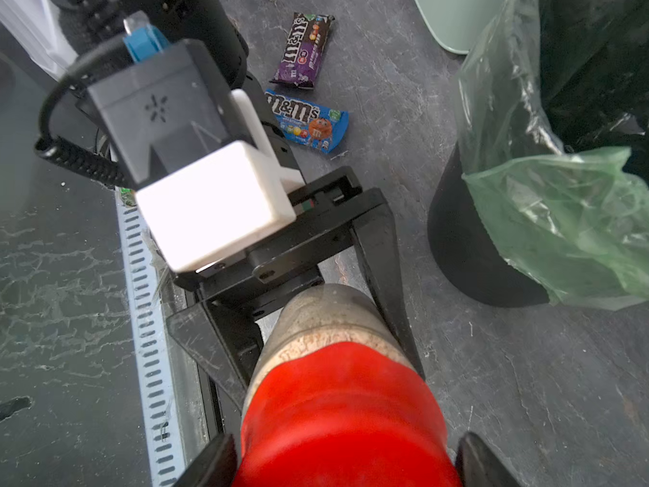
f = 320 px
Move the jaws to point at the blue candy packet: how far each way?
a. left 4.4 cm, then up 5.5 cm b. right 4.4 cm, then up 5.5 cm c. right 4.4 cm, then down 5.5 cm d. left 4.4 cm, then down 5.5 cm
a. left 4.4 cm, then up 5.5 cm

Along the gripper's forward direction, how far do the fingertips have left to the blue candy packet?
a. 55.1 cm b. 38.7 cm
b. 38.7 cm

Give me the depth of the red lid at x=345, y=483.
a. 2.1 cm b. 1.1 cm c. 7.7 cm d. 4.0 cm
c. 7.7 cm

